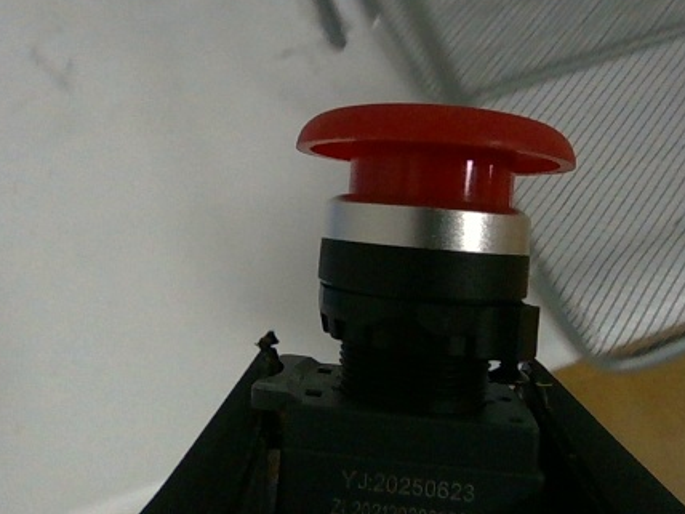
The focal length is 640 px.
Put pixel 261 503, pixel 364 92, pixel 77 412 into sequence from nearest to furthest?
pixel 261 503, pixel 77 412, pixel 364 92

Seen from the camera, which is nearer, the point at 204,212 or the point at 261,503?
the point at 261,503

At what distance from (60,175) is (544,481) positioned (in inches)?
12.45

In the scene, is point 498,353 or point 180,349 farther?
point 180,349

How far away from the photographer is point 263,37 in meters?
0.359

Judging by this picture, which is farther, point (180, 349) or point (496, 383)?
point (180, 349)

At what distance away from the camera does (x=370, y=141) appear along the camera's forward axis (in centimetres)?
7.8

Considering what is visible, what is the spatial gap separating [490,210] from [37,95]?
0.341 m

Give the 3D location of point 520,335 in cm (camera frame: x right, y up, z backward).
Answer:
(2.3, -1.0, -8.2)

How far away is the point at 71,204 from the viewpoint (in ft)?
1.078

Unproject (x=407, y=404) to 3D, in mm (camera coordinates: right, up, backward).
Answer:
(8, -18, -80)

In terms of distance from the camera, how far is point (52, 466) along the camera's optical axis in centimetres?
28.8

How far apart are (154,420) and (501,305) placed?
0.810 feet

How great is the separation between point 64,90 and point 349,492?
338 millimetres

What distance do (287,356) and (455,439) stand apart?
31 millimetres

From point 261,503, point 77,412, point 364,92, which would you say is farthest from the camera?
point 364,92

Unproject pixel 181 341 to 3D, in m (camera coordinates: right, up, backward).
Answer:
(-0.076, -0.040, -0.304)

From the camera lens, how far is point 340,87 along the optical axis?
0.346 metres

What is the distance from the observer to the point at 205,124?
0.342 meters

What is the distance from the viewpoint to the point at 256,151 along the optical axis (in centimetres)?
33.5

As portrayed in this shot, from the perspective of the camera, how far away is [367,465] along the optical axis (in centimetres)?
7.7

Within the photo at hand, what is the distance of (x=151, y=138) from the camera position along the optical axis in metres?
0.339
